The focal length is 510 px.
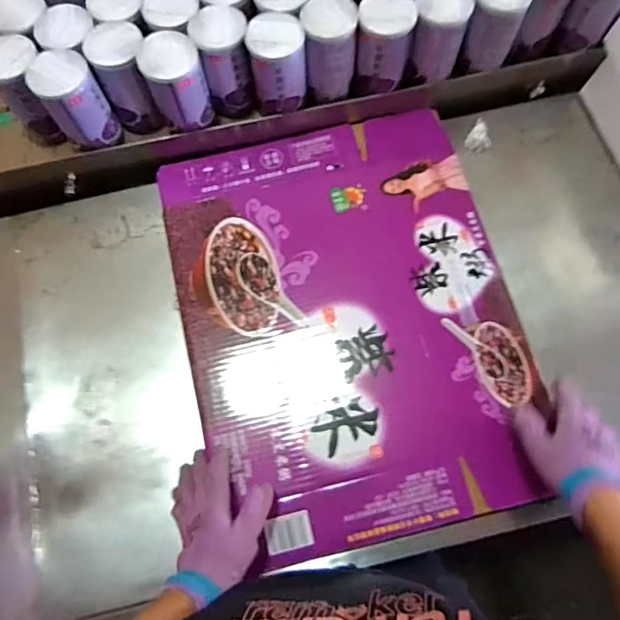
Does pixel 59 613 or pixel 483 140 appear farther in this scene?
pixel 483 140

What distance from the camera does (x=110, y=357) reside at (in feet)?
1.938

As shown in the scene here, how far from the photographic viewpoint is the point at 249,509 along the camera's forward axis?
1.530 ft

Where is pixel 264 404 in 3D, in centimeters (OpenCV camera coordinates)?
(-5.0, 10.4, 55.8)

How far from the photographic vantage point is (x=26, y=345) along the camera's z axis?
599mm

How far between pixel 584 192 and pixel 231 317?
1.575ft

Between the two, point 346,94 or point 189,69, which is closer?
point 189,69

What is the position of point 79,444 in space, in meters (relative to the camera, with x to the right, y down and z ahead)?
(-0.255, 0.149, 0.562)

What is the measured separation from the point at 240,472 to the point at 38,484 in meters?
0.219

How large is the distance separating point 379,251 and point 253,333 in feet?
0.592

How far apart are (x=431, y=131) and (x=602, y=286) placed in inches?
11.46

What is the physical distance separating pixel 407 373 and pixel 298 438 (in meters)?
0.141

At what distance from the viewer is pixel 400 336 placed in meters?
0.584

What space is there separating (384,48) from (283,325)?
1.096ft

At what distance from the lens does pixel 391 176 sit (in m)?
0.644

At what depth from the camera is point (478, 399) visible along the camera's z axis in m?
0.555

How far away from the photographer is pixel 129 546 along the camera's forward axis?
0.540m

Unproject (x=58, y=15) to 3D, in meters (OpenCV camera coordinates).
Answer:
(-0.282, -0.331, 0.571)

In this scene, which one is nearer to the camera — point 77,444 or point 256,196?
point 77,444

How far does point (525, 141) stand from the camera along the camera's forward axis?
688 millimetres

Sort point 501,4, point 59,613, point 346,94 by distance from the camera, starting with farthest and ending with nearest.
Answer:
point 346,94 > point 501,4 > point 59,613

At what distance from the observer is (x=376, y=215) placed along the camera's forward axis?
0.629 meters

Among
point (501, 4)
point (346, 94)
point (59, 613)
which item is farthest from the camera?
point (346, 94)
